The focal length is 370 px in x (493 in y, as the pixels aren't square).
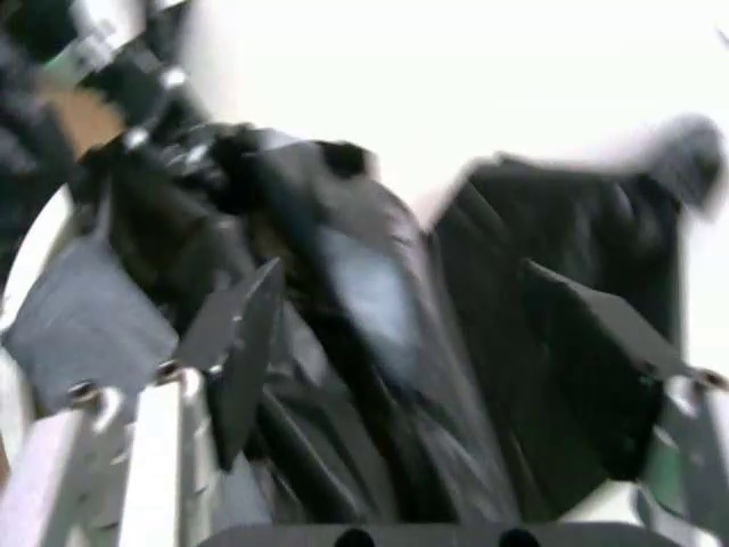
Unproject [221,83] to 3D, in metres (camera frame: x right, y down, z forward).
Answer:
(-0.272, -0.285, 0.724)

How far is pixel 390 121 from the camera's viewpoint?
53.3 centimetres

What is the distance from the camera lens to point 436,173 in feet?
1.628

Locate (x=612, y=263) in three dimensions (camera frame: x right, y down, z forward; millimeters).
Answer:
(253, -10, 367)

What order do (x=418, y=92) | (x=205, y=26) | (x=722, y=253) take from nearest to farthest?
1. (x=722, y=253)
2. (x=418, y=92)
3. (x=205, y=26)

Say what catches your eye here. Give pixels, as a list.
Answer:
- bag (365, 285)

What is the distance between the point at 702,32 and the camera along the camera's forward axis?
35.3cm

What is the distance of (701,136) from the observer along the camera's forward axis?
339 millimetres

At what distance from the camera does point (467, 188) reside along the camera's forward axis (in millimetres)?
432

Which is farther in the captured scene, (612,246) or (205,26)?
(205,26)

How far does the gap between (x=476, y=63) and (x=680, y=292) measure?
0.955 ft

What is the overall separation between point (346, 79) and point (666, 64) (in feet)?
1.287

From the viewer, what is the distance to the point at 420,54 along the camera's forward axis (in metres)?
0.506

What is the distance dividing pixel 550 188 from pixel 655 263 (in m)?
0.109

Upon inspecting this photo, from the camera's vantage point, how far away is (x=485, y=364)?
430mm

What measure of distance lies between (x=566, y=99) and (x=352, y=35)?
1.028ft

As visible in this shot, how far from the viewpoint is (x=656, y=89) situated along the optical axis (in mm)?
371

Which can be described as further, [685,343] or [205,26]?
[205,26]
